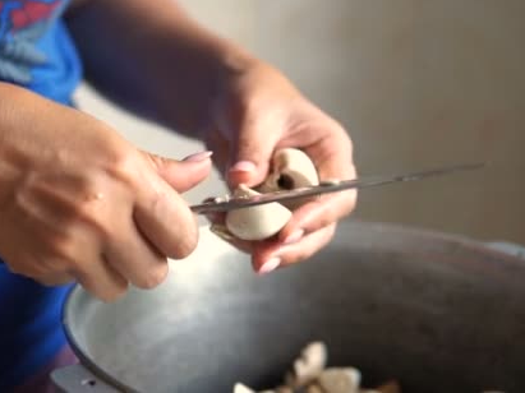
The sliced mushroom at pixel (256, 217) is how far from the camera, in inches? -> The sliced mushroom at pixel (256, 217) sits about 25.0 inches away.
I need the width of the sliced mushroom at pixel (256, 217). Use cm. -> It's about 3.0 centimetres across.
